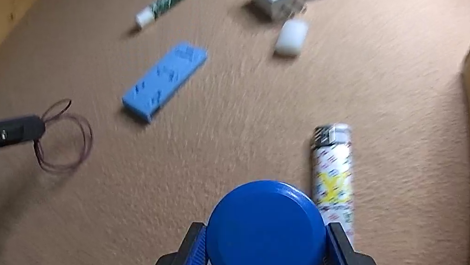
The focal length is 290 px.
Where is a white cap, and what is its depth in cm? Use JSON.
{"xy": [291, 39], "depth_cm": 21.9}
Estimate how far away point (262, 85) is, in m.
0.215
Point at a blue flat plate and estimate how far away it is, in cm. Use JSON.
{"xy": [166, 81], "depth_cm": 22.1}
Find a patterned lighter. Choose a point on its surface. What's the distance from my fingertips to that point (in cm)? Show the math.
Where the fingertips would meet: pixel (266, 235), depth: about 12.9 cm
Patterned lighter: pixel (331, 172), depth: about 16.8 cm
Ahead = object depth - fingertip depth = 16.8 - 12.9 = 3.9 cm
Right of the fingertips: about 3.9 cm
Down from the fingertips: about -2.6 cm
Straight-line distance = sqrt(ahead^2 + right^2 + down^2) = sqrt(3.9^2 + 3.9^2 + (-2.6)^2) = 6.1 cm
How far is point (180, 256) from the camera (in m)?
0.092
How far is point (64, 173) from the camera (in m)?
0.205
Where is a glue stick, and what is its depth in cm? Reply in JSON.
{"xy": [163, 4], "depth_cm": 26.9}
